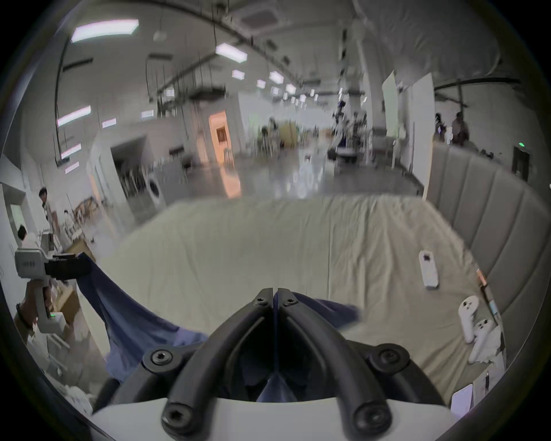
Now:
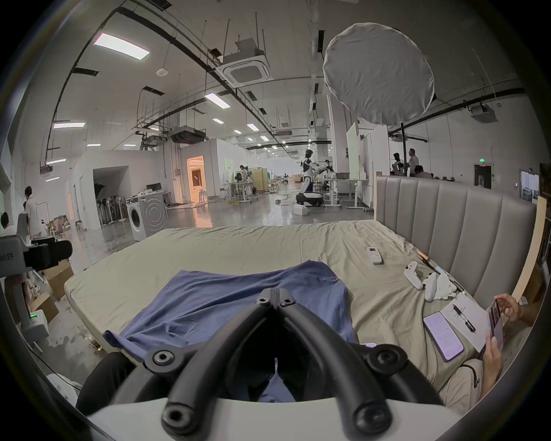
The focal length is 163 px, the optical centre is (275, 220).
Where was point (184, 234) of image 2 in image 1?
[193, 210]
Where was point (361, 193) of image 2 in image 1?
[399, 152]
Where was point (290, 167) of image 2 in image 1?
[321, 119]
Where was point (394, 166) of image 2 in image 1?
[435, 128]
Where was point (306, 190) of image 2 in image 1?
[339, 145]
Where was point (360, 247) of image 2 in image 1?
[411, 250]
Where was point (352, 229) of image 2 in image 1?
[398, 212]
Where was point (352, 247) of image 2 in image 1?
[401, 248]
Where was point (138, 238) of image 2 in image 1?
[159, 208]
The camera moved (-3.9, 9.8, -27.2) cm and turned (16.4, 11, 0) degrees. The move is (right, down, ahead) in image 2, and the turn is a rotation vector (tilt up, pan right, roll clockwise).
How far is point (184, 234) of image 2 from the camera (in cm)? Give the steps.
Match in image 1: (193, 210)
Lens distortion: too large to triangulate
Depth by eye ≈ 119.0 cm
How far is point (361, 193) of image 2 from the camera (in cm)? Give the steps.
Match in image 1: (399, 152)
Lens distortion: too large to triangulate
Depth by eye ≈ 412.0 cm
